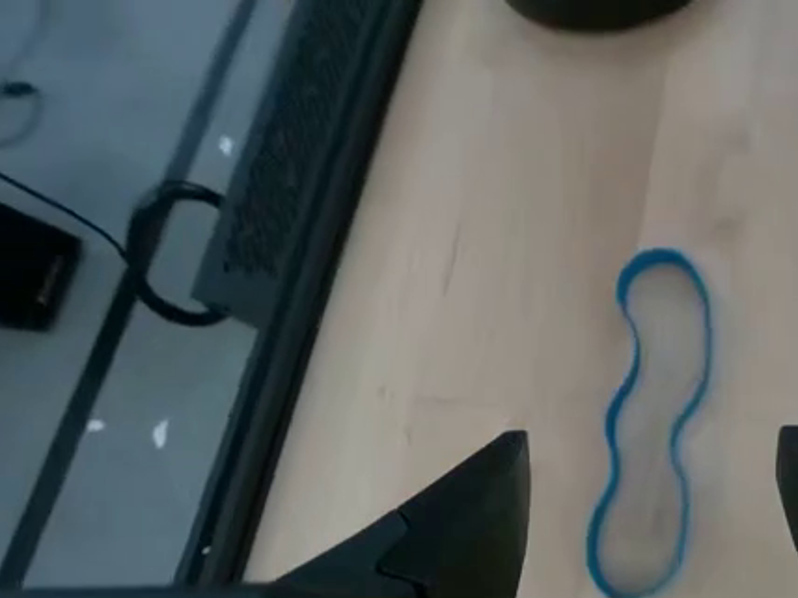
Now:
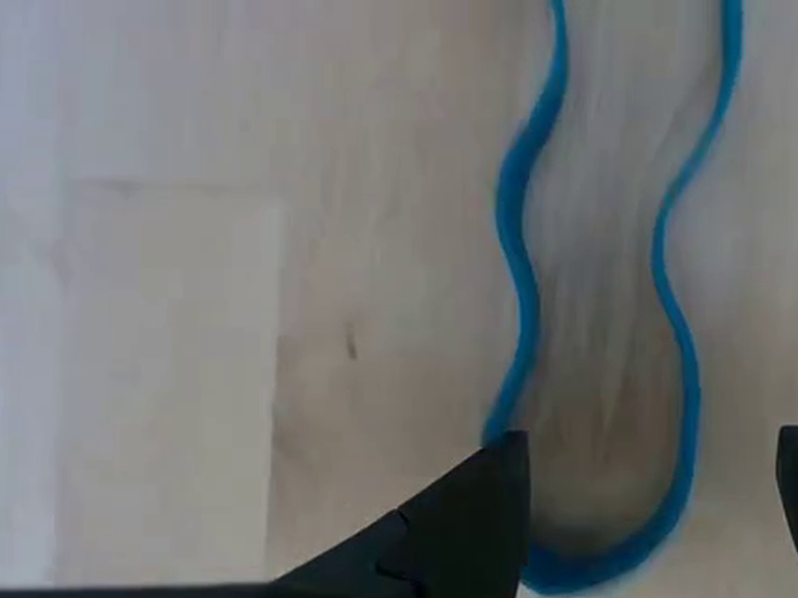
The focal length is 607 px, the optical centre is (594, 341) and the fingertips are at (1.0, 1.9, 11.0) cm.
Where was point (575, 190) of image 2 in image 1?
[640, 416]
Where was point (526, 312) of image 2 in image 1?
[614, 470]
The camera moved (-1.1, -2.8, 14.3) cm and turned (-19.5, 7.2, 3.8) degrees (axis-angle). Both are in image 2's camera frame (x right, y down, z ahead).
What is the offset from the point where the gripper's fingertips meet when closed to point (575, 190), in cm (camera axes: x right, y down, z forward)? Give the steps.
In image 1: (640, 416)
Lens distortion: small, but there's too little parallax to triangulate reliably
Depth by eye ≈ 11.7 cm
Right of the camera = (x − centre x) × depth / focal length = (575 − 594) × 11.7 / 607 = -0.4 cm
Down from the camera = (y − centre y) × depth / focal length = (190 − 341) × 11.7 / 607 = -2.9 cm
From the fingertips = (right, down, depth) − fingertips = (-0.4, -2.9, 11.7) − (1.0, 1.9, 11.0) = (-1.4, -4.8, 0.7) cm
Between the fingers? no
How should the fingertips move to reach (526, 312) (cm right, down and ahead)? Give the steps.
In image 1: (614, 470)
Lens distortion: small
Without the rotation = (614, 470) rotated by (19.5, -7.2, -3.8) degrees = (539, 262)
Disparity in y = 262 − 312 = -50 px
Pixels from centre = 262 − 341 = -79 px
Depth = (focal length × move down − pixels from centre × move ahead) / disparity = (607 × (-2.8) − (-79) × 14.3) / (-50) = (-1699.6 − (-1129.7)) / (-50) = -569.9 / (-50) = 11.4 cm
Right of the camera = (x − centre x) × depth / focal length = (526 − 594) × 11.4 / 607 = -1.3 cm
Down from the camera = (y − centre y) × depth / focal length = (312 − 341) × 11.4 / 607 = -0.5 cm
From the fingertips = (right, down, depth) − fingertips = (-1.3, -0.5, 11.4) − (1.0, 1.9, 11.0) = (-2.3, -2.4, 0.4) cm
Between the fingers? no
